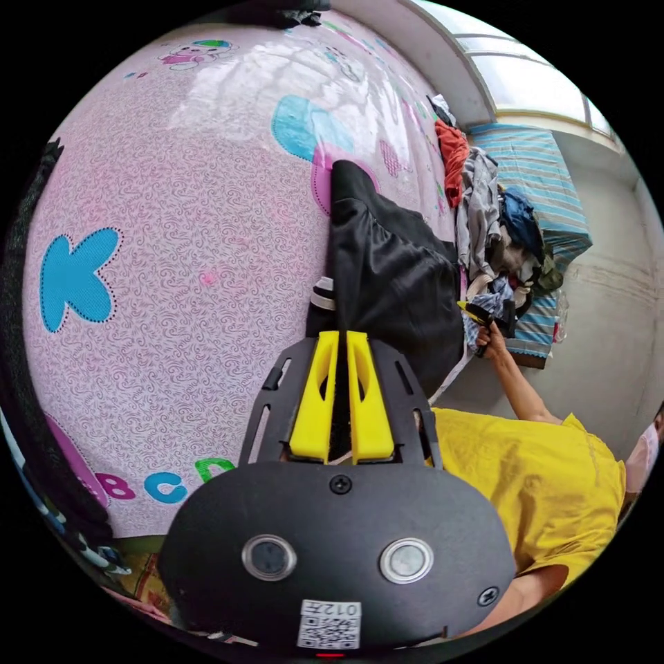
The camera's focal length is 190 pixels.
If you measured straight from the pink patterned bed sheet located at (194,263) to the spot located at (393,277) with a ruler, what would you get? Reply in plain English.
Answer: That's roughly 247 mm.
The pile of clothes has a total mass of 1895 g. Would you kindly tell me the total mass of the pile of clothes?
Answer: 1895 g
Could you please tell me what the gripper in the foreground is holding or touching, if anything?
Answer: It appears to be gripping a piece of black fabric.
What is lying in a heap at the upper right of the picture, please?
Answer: A pile of clothes
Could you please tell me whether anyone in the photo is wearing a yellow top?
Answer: Yes, someone is.
Which is nearer in depth, the pink patterned bed sheet located at (194,263) or pixel (482,290)? Reply in plain English.
Answer: The pink patterned bed sheet located at (194,263) is the nearer one.
Need depth of the spot located at (393,277) from the camera. Reply in plain English.
Answer: It's roughly 263 mm from the lens.
